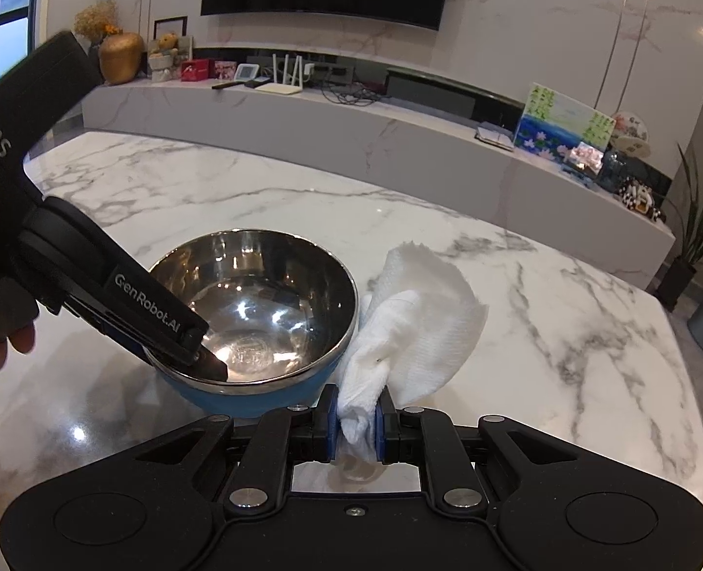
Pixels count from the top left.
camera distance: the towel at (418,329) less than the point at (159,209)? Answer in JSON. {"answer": true}
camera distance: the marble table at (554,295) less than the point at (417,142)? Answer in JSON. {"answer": true}
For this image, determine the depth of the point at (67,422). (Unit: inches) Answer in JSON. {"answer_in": 6.9}
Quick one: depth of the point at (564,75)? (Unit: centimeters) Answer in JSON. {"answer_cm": 110.4}
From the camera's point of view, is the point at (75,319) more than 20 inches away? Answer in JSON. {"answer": false}
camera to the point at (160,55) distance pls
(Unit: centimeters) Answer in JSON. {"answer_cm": 155.7}
